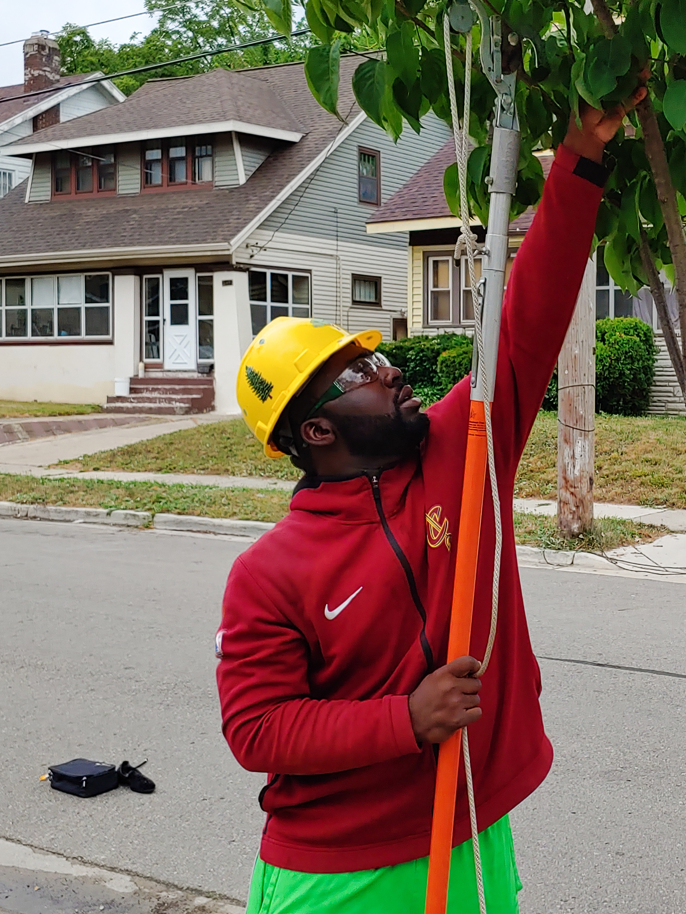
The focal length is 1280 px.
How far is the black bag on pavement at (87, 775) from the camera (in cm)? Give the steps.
Edge pixels: (48, 772), (118, 783)
Physical size: about 31.2 cm
Size in the image = sqrt((118 - 48)^2 + (783 - 772)^2) = 71 px
Distance from the camera = focal length * physical size / size in the image = 1280 * 31.2 / 71 = 562.5 cm
